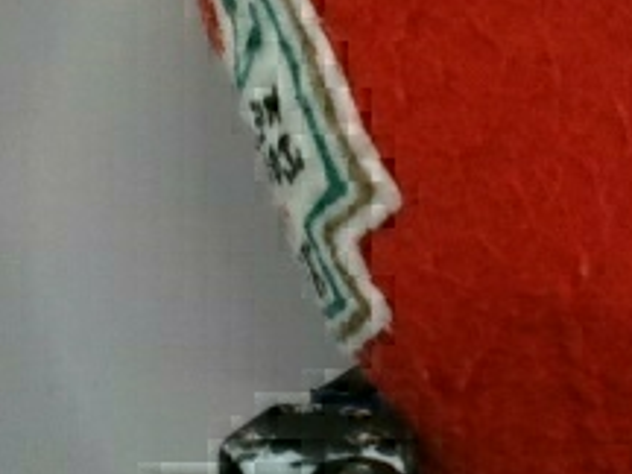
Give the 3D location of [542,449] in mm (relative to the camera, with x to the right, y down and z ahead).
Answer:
(30, 28, 120)

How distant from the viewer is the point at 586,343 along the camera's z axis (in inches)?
4.58

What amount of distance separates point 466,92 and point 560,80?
0.041ft

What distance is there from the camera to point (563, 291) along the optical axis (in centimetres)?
11.6

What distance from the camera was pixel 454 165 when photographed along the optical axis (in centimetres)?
11.6

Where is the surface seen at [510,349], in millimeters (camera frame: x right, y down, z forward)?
(26, 15, 118)

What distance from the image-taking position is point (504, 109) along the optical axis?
4.53 inches

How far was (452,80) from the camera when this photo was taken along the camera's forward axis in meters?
0.12

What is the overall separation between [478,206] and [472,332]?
17mm

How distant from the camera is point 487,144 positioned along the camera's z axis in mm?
115

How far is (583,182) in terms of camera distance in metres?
0.12

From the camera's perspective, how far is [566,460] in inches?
4.73

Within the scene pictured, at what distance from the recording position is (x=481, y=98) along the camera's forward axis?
4.53 inches

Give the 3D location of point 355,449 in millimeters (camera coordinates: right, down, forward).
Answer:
(5, 27, 117)
